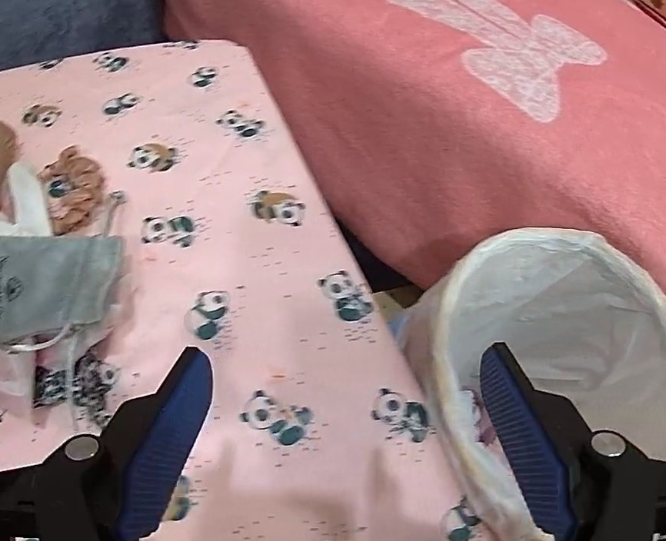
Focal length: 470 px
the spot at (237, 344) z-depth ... 263 millimeters
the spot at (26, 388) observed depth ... 192 millimeters
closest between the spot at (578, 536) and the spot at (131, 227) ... the spot at (578, 536)
